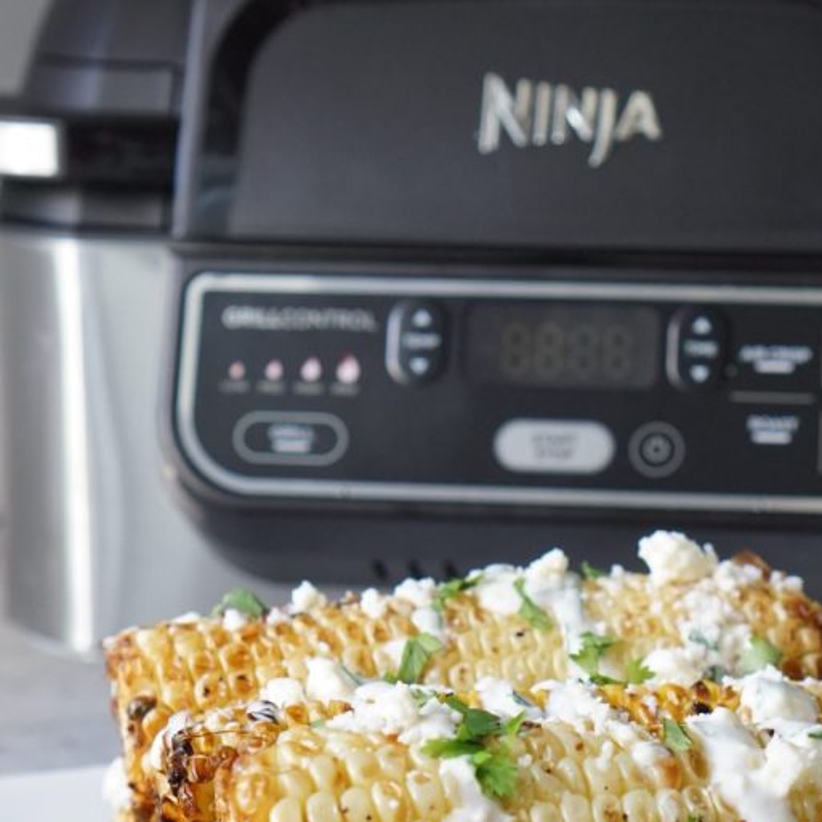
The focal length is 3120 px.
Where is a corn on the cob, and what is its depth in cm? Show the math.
Position in the image: (462, 638)
Edges: (112, 678), (816, 603)
Size in pixels = √((816 - 112)² + (678 - 603)²) = 708 px
Real size ≈ 14.2 cm
Depth = focal length · real size / size in pixels = 3120 · 14.2 / 708 = 62.6 cm
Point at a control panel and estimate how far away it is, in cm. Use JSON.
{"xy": [569, 390], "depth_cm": 86.1}
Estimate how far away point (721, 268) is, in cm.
84.4
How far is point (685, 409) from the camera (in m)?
0.85
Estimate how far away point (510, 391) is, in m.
0.86
